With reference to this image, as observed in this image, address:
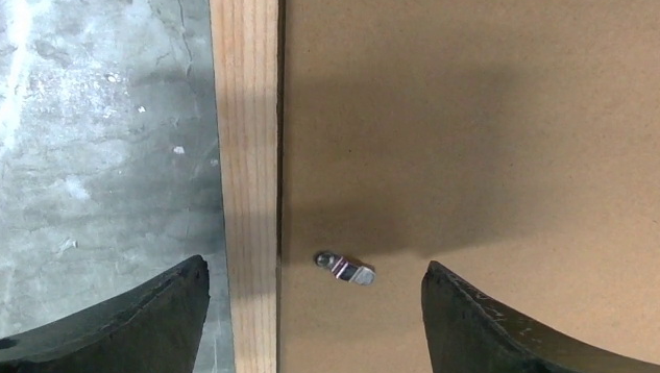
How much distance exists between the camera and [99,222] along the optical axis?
0.145 metres

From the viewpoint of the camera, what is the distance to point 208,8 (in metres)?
0.117

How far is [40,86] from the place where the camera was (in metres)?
0.121

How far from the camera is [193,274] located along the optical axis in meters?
0.130

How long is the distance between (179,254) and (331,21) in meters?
0.093

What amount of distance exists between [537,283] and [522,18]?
0.116 meters

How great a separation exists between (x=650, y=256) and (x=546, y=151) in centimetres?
8.8

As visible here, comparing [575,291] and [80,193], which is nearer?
[80,193]

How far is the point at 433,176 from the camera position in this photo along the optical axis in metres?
0.151

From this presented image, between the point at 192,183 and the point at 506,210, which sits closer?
the point at 192,183

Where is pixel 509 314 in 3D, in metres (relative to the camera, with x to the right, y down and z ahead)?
(0.039, 0.028, 0.096)

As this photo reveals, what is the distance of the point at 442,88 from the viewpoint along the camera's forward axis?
13.0cm

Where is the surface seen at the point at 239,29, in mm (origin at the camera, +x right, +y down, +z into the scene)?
(-21, -36, 107)

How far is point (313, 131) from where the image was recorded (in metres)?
0.131

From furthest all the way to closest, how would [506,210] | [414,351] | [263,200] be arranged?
[414,351] > [506,210] > [263,200]

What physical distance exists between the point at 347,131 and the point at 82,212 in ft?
0.286

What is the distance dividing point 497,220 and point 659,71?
69 mm

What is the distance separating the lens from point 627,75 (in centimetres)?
14.0

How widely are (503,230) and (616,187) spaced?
0.046m

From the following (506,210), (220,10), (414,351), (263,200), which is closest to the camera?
(220,10)

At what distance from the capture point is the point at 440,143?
0.140 metres

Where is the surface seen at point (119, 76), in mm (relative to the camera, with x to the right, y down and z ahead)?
(-57, -29, 122)

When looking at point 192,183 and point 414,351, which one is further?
point 414,351
